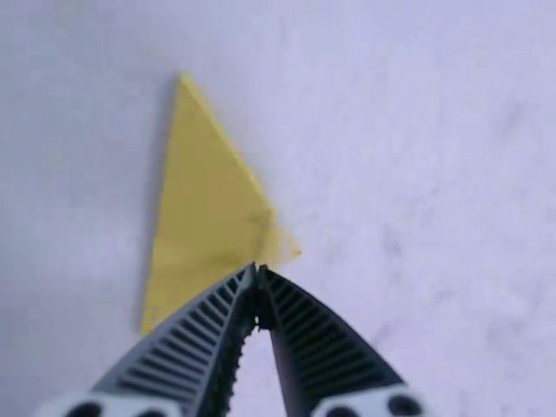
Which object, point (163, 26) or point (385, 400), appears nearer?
point (385, 400)

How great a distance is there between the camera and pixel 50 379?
15.5cm

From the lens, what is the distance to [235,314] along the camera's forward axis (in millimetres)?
106

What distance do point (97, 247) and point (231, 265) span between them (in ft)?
0.164

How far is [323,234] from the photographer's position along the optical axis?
0.145 meters

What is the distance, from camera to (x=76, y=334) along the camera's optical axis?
0.498 ft

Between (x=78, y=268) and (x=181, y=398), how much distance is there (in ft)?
0.296

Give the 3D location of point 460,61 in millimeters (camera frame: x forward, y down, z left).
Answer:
(134, -50, -62)

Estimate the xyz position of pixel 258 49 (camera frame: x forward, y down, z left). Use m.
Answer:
(0.134, -0.054, 0.007)

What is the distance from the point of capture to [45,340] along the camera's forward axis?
0.152 meters

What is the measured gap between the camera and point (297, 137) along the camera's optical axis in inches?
5.49

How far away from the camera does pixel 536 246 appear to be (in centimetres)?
14.5

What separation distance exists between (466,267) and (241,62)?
110 mm

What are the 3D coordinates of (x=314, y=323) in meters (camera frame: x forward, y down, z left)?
(0.099, 0.029, -0.009)

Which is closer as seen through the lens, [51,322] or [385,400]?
[385,400]

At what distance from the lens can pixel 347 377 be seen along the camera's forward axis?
8.4cm

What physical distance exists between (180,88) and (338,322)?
94 mm

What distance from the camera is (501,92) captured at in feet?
0.445

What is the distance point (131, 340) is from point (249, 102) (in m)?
0.101

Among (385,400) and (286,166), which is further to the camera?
(286,166)

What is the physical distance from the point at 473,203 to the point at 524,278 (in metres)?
0.035
